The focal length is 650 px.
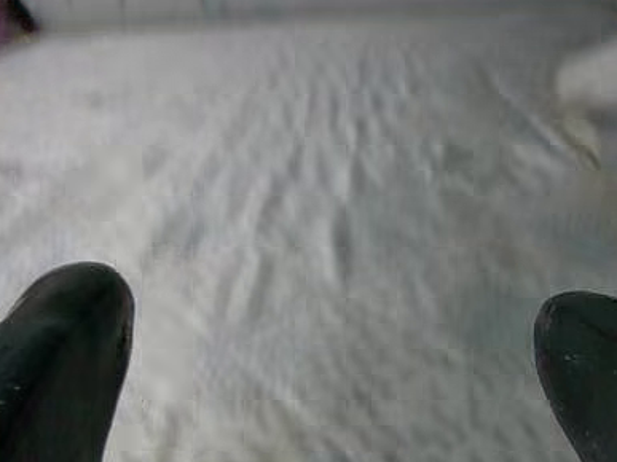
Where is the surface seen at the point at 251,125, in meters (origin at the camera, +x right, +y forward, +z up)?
(-0.070, 0.795, 0.127)

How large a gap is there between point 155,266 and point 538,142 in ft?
1.362

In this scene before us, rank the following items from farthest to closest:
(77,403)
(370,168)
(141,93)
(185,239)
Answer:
(141,93)
(370,168)
(185,239)
(77,403)

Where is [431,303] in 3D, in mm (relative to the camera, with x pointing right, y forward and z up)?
(80, 425, -48)

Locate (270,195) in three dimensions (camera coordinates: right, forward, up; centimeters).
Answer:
(-3.6, 60.3, 3.2)

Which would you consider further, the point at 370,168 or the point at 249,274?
the point at 370,168

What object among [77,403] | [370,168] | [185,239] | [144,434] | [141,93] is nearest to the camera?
[77,403]

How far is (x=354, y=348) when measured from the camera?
0.385m

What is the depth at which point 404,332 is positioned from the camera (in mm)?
396

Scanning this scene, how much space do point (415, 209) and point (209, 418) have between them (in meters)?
0.286

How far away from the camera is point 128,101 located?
936mm

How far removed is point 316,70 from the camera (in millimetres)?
1008

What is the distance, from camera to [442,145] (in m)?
0.686

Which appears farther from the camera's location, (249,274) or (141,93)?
(141,93)

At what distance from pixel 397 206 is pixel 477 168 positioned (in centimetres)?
11.3

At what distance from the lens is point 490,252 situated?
0.484m

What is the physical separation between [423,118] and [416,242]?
306 mm

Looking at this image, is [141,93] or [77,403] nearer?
[77,403]

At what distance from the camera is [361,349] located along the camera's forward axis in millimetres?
383

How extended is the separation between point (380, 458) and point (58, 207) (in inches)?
16.91

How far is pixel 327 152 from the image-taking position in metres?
0.693

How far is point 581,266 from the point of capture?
0.459 m

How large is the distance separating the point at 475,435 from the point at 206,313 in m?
0.195
